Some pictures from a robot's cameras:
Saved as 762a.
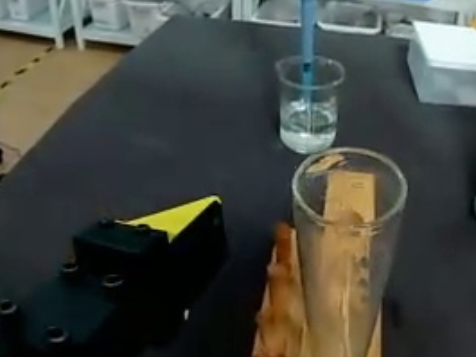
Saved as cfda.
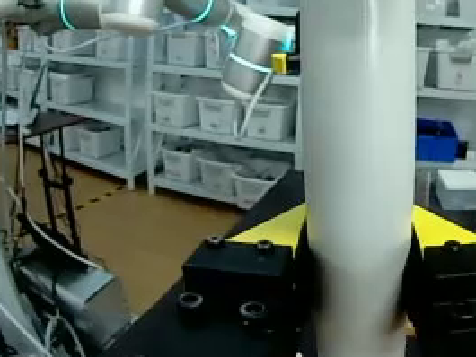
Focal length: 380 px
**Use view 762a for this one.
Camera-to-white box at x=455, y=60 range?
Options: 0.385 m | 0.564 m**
0.385 m

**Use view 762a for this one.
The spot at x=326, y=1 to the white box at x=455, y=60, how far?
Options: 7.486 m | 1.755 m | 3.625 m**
1.755 m

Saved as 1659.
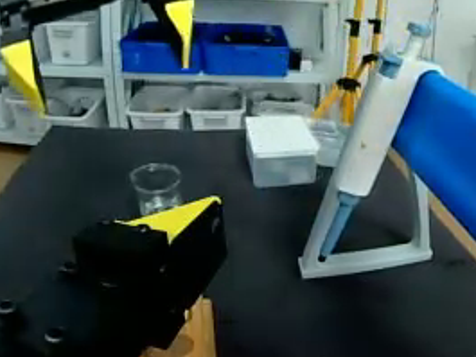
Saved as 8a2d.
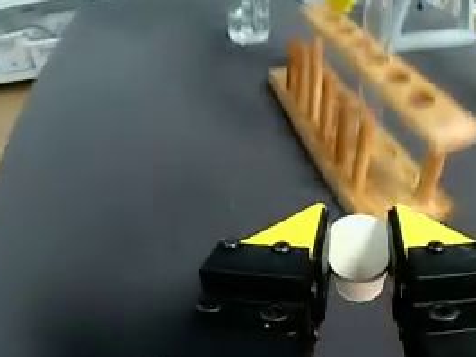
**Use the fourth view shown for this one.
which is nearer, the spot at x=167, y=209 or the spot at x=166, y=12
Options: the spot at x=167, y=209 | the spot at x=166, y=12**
the spot at x=167, y=209

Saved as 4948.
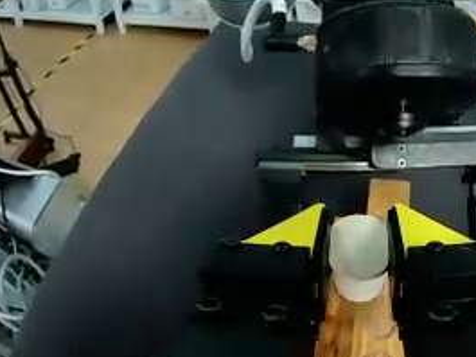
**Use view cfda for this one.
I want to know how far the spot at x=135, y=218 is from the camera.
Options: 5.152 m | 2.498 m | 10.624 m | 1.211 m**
2.498 m

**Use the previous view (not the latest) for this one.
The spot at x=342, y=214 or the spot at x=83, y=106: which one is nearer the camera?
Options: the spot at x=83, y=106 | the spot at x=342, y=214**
the spot at x=342, y=214

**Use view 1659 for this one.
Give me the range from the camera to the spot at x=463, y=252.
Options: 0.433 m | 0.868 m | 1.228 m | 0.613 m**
0.433 m

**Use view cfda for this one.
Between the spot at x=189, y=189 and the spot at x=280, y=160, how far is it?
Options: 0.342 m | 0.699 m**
0.699 m

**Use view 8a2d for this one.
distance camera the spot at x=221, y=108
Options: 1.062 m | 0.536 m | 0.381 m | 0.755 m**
0.381 m

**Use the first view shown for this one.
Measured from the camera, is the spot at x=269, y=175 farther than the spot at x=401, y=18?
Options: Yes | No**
No

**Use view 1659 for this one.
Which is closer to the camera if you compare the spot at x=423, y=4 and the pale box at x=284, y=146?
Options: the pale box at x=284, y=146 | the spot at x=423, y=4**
the pale box at x=284, y=146

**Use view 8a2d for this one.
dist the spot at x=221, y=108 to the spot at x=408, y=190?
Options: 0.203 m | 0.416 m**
0.203 m

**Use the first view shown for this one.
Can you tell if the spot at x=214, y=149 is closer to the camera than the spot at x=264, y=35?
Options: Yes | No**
Yes

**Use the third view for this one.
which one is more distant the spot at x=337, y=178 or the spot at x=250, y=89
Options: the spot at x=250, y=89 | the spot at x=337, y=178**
the spot at x=250, y=89

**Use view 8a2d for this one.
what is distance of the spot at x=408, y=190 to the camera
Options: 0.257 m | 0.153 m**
0.257 m

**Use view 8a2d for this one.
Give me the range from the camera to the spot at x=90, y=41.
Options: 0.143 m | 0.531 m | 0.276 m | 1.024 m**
0.531 m

